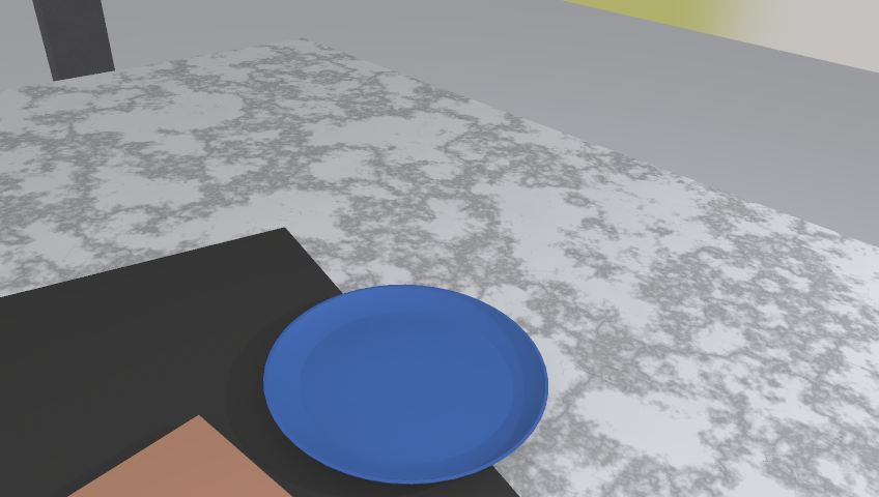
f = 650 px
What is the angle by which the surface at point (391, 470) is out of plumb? 69°.
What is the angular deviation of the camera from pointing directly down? 58°.
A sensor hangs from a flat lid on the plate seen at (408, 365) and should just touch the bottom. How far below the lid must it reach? 0.4 inches.
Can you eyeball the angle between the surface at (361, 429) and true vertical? 90°.
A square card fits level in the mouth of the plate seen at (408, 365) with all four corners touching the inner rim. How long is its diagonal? 6.8 inches.
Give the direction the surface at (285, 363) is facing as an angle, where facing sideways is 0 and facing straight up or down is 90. 67°.
